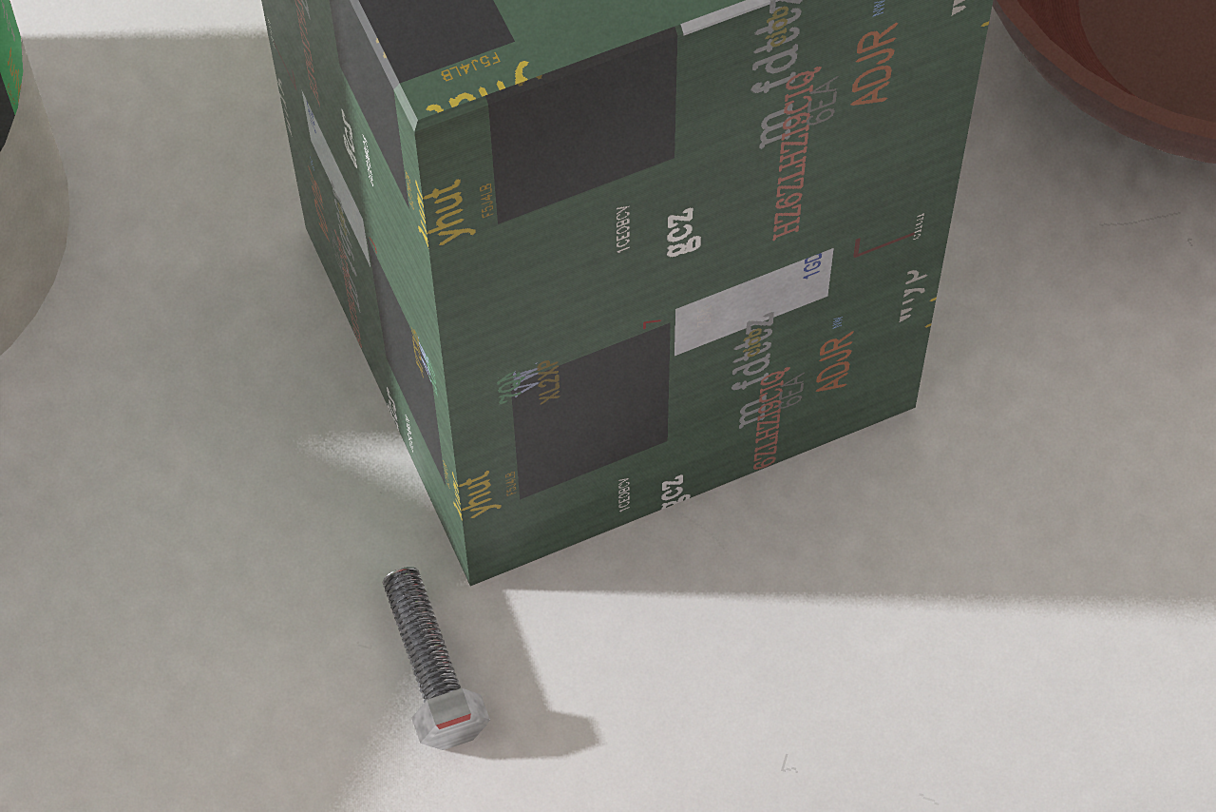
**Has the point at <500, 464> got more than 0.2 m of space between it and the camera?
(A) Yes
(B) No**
(A) Yes

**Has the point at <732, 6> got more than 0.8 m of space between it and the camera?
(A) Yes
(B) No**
(B) No

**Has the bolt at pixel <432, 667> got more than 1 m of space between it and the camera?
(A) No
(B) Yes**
(A) No

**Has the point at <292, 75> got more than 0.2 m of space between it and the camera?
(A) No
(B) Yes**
(B) Yes

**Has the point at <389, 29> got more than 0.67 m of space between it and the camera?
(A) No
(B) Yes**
(A) No

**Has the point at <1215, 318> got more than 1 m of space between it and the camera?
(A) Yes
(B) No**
(B) No

